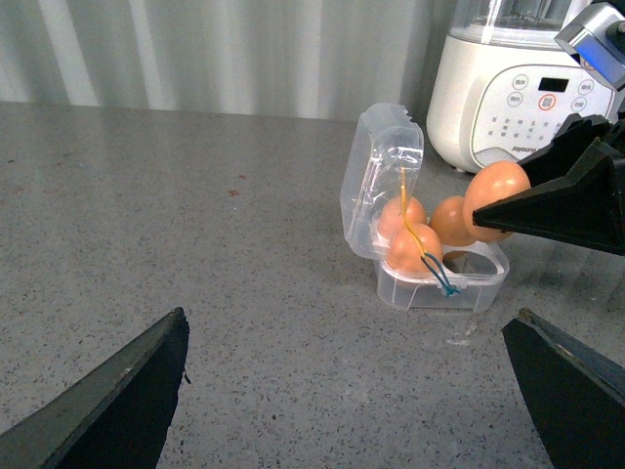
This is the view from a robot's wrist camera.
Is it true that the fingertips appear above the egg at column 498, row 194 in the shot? No.
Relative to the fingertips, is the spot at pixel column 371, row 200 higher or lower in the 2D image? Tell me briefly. The spot at pixel column 371, row 200 is higher in the 2D image.
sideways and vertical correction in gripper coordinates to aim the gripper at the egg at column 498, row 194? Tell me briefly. Move the gripper 0.112 m right and 0.030 m down.
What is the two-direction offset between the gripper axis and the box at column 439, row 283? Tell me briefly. Move the gripper 0.086 m right and 0.102 m down.
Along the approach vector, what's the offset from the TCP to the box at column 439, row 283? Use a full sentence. Depth-wise, along the approach, the box at column 439, row 283 lies in front of the fingers by 0.155 m.
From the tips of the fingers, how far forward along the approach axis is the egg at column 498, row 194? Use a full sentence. Moving straight along its axis, the tool tip reaches the level of the egg at column 498, row 194 after 0.153 m.
